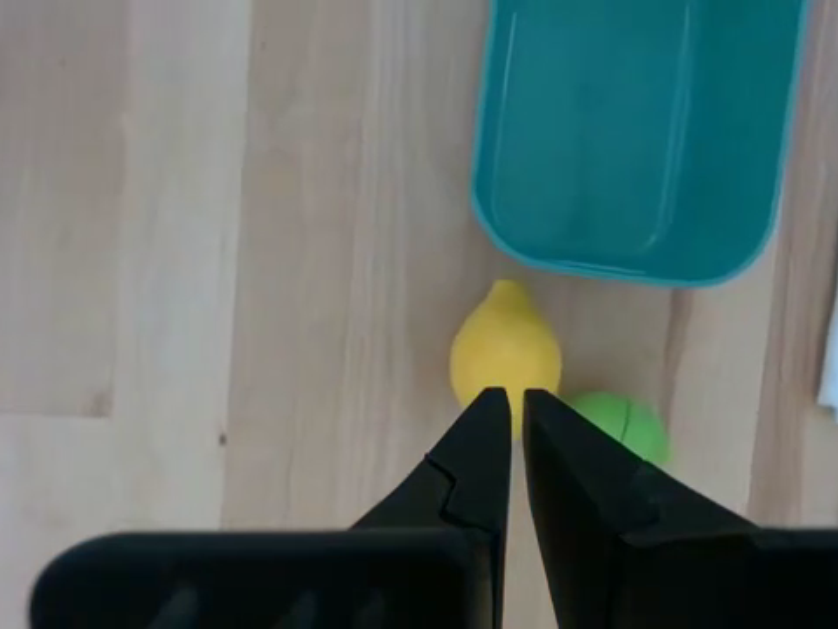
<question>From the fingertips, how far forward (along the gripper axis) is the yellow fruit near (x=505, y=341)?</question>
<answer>99 millimeters.</answer>
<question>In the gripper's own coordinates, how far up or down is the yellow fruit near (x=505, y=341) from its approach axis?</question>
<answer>24 millimeters down.</answer>
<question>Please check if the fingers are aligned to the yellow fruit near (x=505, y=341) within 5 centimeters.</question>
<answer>Yes.</answer>
